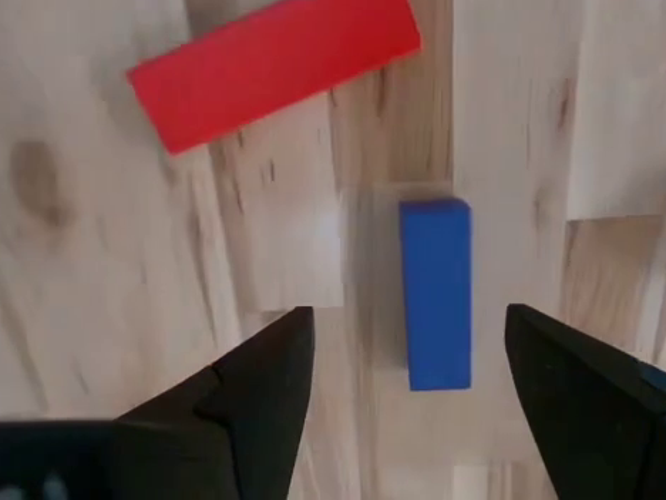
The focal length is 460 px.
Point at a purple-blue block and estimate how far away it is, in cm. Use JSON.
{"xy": [434, 292], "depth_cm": 17.2}
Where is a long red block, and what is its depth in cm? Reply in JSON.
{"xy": [275, 61], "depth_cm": 14.2}
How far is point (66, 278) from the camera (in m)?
0.18
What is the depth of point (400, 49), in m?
0.14
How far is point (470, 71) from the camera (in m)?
0.16
